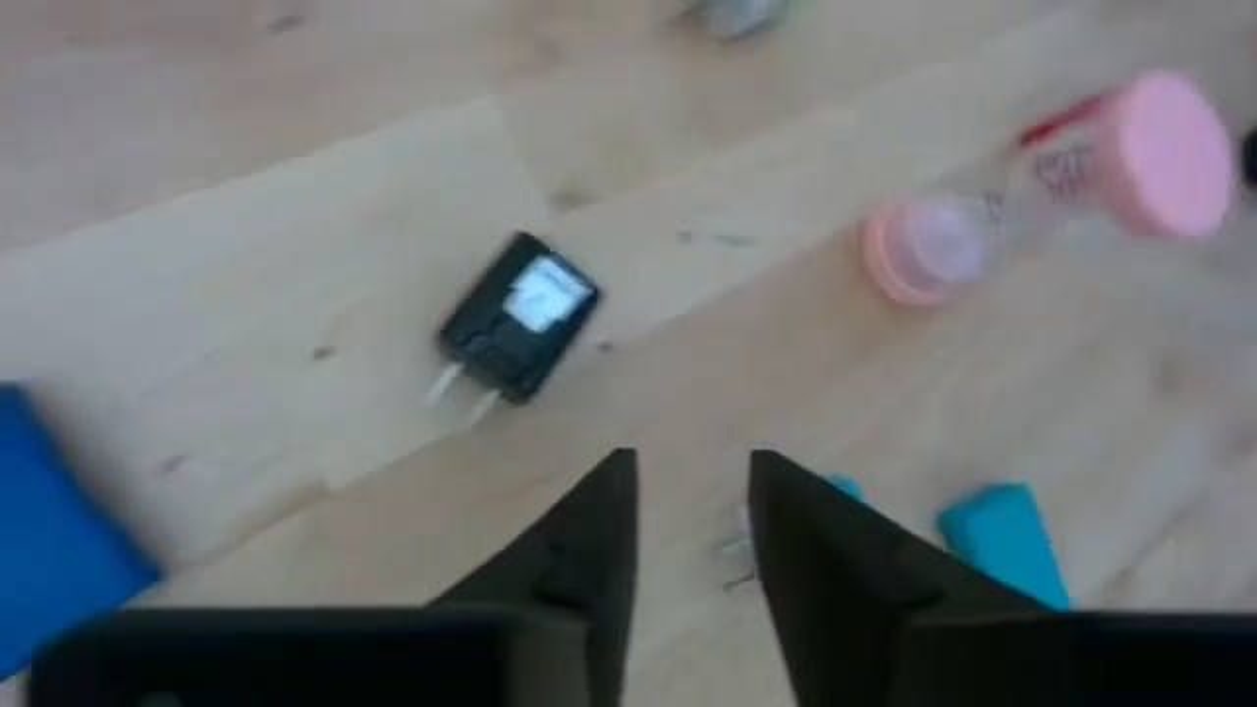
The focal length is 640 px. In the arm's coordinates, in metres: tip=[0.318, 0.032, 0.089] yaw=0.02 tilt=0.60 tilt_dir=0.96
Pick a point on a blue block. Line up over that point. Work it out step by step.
Blue block: pixel (75, 568)
Where the gripper would land: (551, 457)
Gap right in the picture ≈ -0.114 m
Gap up in the picture ≈ -0.023 m
Picture right, in the arm's axes = (cos(yaw), sin(yaw)) = (cos(0.02), sin(0.02)) = (1.000, 0.020)
Picture up, in the arm's axes = (-sin(yaw), cos(yaw)) = (-0.020, 1.000)
Move = gap right × picture right + gap up × picture up = -0.114 × (1.000, 0.020) + (-0.023) × (-0.020, 1.000) = (-0.114, -0.025) m
New position = tip + move = (0.318, 0.032) + (-0.114, -0.025) = (0.204, 0.007) m
Length of the move = √((-0.114)² + (-0.025)²) = 0.117 m
Lined up before the move (within 0.02 m)? 0.117 ≥ 0.02, so no
